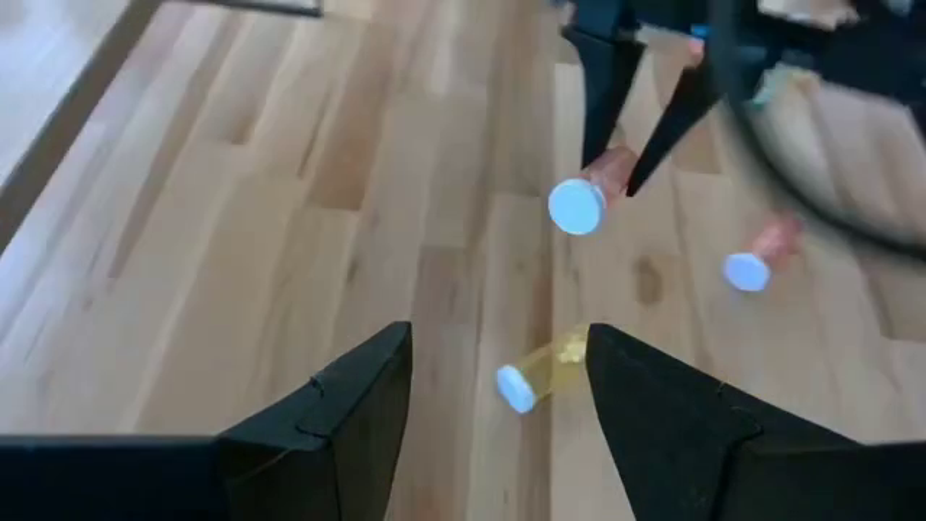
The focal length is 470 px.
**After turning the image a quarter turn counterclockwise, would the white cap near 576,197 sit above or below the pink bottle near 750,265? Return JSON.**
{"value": "below"}

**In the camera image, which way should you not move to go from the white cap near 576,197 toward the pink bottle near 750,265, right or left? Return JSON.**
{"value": "left"}

